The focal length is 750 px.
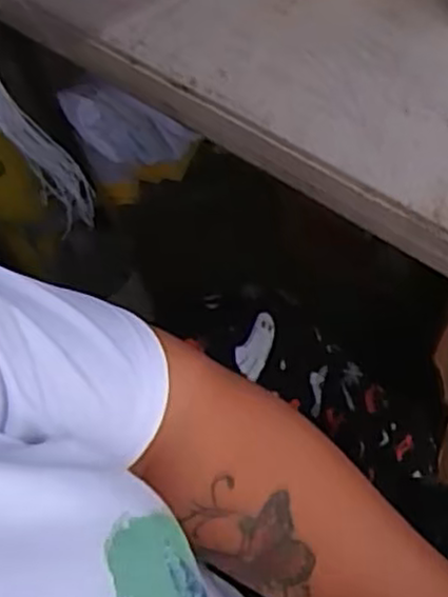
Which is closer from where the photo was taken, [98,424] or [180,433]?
[98,424]

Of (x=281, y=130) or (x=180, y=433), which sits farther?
(x=281, y=130)

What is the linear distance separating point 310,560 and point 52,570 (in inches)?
6.60

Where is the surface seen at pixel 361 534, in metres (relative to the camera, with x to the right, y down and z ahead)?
(0.069, 0.117, 0.373)

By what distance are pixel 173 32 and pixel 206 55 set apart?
40 mm

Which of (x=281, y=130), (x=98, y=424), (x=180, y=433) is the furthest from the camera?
(x=281, y=130)

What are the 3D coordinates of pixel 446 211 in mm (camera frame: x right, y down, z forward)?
(137, -54, 446)

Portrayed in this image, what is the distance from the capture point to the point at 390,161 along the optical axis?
1.538 ft

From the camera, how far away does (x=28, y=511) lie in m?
0.24

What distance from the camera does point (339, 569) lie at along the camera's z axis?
369 millimetres

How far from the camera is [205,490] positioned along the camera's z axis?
0.36 meters

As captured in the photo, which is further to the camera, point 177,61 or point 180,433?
point 177,61

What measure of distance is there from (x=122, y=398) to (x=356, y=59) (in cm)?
31.7

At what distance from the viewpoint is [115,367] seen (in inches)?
12.79

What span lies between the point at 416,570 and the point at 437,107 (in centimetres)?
28.5

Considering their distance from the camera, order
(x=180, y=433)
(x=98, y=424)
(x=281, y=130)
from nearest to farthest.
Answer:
(x=98, y=424), (x=180, y=433), (x=281, y=130)

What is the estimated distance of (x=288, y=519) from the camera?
364 mm

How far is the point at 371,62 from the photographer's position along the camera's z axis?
51.1cm

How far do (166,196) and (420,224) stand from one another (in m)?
1.01

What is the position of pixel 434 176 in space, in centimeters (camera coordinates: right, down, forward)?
(13.4, -7.8, 46.0)

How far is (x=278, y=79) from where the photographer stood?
51.8 centimetres

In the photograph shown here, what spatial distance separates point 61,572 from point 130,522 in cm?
3.7

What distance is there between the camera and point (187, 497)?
0.36 m
